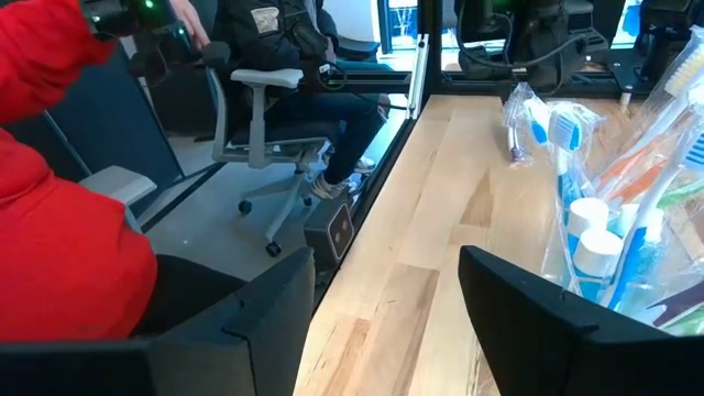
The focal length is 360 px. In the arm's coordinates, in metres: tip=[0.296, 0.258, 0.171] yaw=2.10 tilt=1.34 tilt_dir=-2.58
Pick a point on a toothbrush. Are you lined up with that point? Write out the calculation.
Toothbrush: at (680, 157)
Where the gripper would land, going straight down: below the image
Gap right in the image ≈ 0.158 m
Gap up in the image ≈ 0.087 m
Image right, in the arm's axes = (cos(yaw), sin(yaw)) = (cos(2.10), sin(2.10)) = (-0.505, 0.863)
Image up, in the arm's axes = (-sin(yaw), cos(yaw)) = (-0.863, -0.505)
Move = gap right × image right + gap up × image up = 0.158 × (-0.505, 0.863) + 0.087 × (-0.863, -0.505) = (-0.155, 0.092) m
New position = tip + move = (0.296, 0.258) + (-0.155, 0.092) = (0.141, 0.350) m
Distance to move = √((-0.155)² + 0.092²) = 0.180 m
Lined up (within 0.02 m)? 0.180 ≥ 0.02, so no
